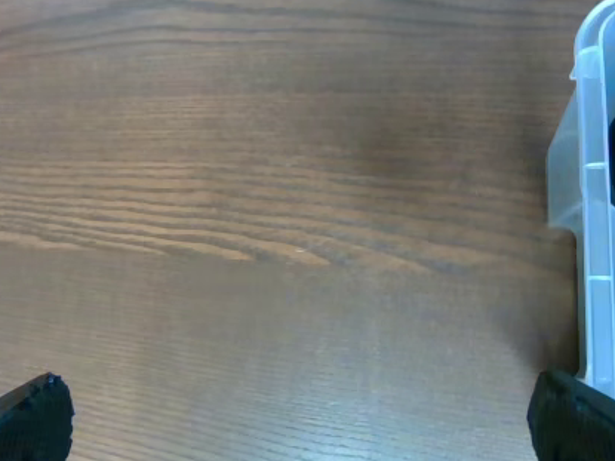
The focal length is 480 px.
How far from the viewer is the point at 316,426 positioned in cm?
34.6

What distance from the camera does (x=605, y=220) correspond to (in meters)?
0.211

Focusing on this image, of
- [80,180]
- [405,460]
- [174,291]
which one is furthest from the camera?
[80,180]

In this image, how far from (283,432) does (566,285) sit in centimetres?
22.3

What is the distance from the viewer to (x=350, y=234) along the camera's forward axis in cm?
37.1

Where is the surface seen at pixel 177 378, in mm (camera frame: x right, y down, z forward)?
(-103, 117, 376)

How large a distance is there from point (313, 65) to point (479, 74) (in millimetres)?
134

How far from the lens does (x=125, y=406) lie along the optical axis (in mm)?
380

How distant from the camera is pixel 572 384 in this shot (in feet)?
0.278

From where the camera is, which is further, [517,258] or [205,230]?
[205,230]

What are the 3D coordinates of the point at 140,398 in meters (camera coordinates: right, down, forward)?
(-0.134, 0.134, 0.379)

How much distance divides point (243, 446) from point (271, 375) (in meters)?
0.055

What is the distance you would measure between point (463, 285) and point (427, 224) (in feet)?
0.166

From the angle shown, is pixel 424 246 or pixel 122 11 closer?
pixel 424 246

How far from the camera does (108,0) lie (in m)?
0.474

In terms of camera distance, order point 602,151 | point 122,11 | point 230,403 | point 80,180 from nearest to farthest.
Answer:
point 602,151 → point 230,403 → point 80,180 → point 122,11

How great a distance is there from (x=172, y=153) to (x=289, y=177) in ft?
0.363

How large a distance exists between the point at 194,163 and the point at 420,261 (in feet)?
0.672

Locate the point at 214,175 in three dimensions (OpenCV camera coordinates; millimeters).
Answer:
(-80, -47, 406)

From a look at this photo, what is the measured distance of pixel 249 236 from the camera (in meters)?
0.388

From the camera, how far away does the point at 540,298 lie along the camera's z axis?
13.14 inches

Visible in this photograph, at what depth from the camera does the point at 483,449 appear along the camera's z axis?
321 mm

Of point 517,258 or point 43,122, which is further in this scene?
point 43,122
